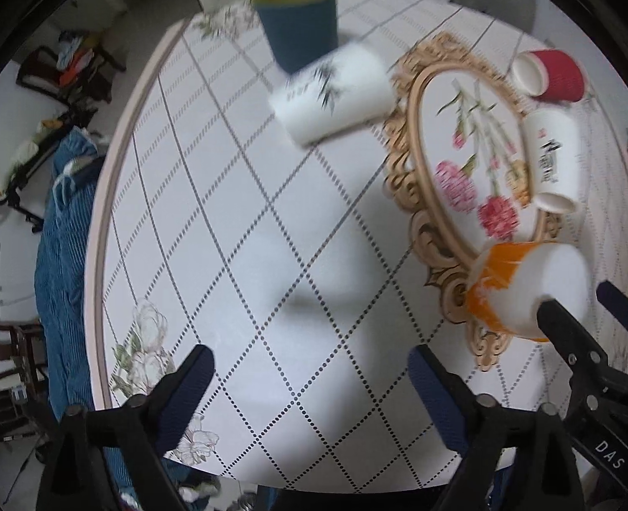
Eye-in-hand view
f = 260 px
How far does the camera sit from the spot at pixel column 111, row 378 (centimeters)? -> Around 22.8 centimeters.
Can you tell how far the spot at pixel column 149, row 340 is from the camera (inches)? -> Around 9.0 inches.
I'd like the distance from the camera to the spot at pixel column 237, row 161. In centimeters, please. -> Around 23.1 centimeters.
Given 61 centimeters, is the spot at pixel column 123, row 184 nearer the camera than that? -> Yes.
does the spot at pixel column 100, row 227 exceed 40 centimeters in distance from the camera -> No.
